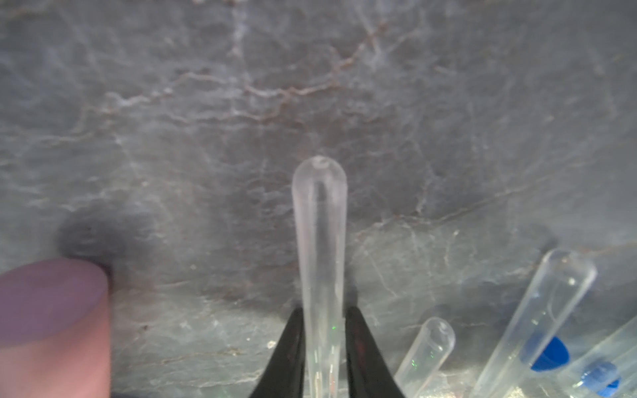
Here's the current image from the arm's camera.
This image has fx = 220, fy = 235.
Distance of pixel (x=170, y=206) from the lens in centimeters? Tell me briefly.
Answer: 6 cm from the camera.
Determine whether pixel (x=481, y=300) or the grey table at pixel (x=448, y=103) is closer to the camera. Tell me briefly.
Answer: Pretty sure it's the grey table at pixel (x=448, y=103).
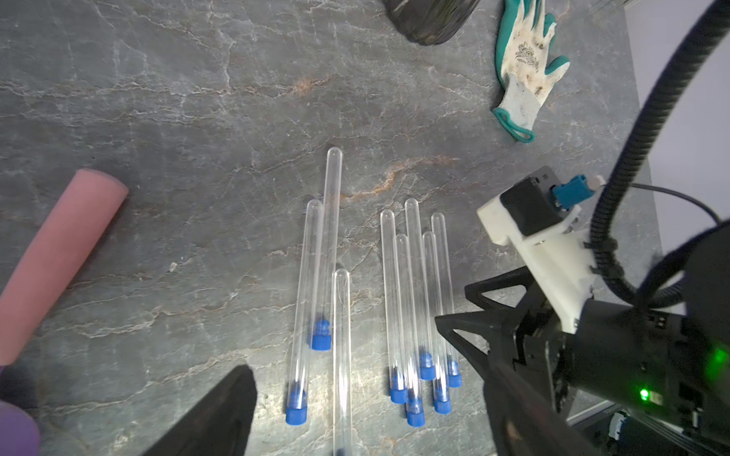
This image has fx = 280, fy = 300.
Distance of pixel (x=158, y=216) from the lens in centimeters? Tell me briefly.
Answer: 19 cm from the camera.
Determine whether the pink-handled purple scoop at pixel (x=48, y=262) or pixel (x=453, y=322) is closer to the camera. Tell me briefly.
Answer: Pretty sure it's the pink-handled purple scoop at pixel (x=48, y=262).
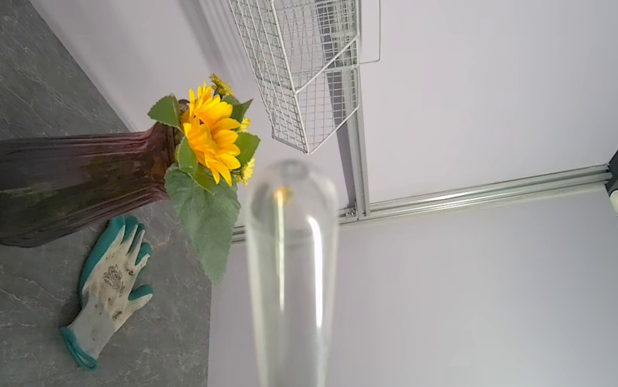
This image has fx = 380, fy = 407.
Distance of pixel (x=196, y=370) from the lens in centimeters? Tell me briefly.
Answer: 73 cm from the camera.
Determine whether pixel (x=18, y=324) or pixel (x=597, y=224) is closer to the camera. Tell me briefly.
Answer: Pretty sure it's pixel (x=18, y=324).
